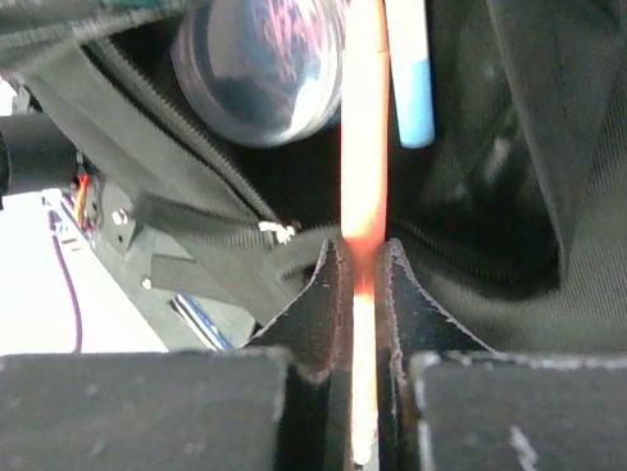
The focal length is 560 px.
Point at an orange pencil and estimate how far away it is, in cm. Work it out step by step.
Location: (364, 121)
Endpoints: (342, 212), (387, 213)
Size in the image = sqrt((387 - 342)^2 + (213 - 212)^2) = 45 px
Physical size: about 1.1 cm
Distance from the camera = focal length * physical size / size in the image = 560 * 1.1 / 45 = 13.7 cm
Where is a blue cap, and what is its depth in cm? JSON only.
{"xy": [416, 108], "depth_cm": 18.9}
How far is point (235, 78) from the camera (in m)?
0.179
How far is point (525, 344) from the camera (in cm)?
19.8
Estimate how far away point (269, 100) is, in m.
0.175
